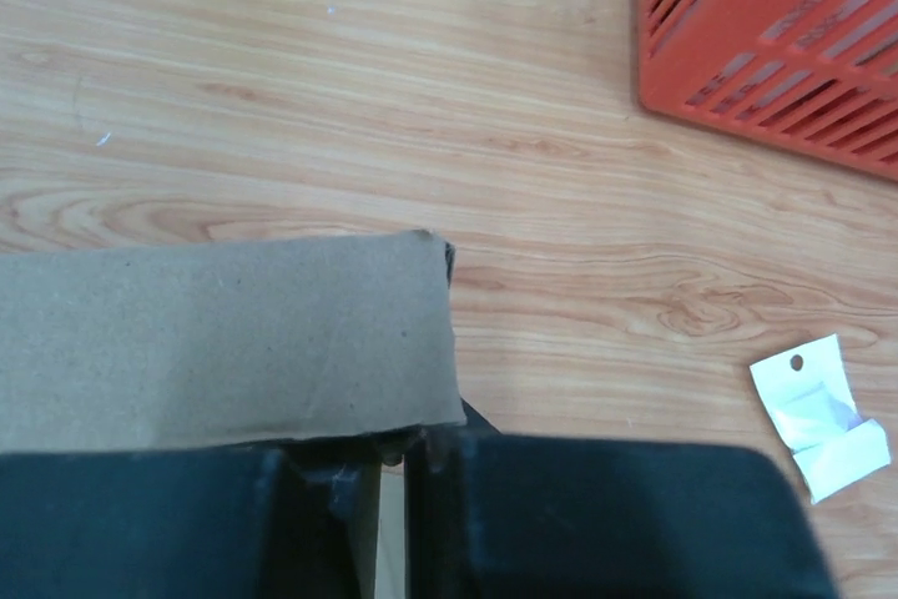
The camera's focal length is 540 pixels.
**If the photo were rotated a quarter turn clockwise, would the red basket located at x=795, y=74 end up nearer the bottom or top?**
Bottom.

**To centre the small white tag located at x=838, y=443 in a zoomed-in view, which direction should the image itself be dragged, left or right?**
Left.

